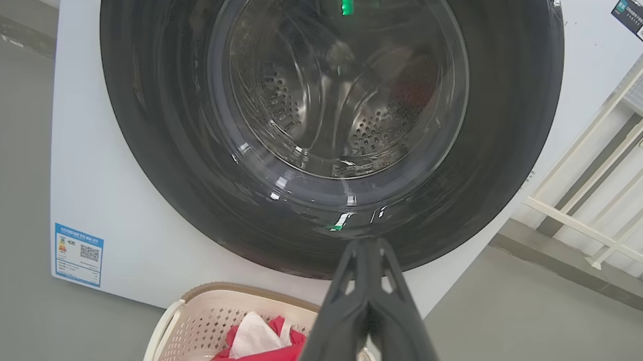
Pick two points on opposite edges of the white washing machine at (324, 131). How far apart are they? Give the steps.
Physical size: about 64.1 cm
Edge pixels: (53, 131), (582, 131)
Size in the image = 582 - 53 = 529 px
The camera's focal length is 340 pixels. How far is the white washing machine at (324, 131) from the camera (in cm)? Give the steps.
Distance from the camera = focal length * physical size / size in the image = 340 * 64.1 / 529 = 41.2 cm
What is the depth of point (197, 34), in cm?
36.2
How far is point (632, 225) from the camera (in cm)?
146.6
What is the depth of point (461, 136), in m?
0.424
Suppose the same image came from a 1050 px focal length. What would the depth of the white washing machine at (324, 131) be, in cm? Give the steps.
Distance from the camera = focal length * physical size / size in the image = 1050 * 64.1 / 529 = 127.2 cm
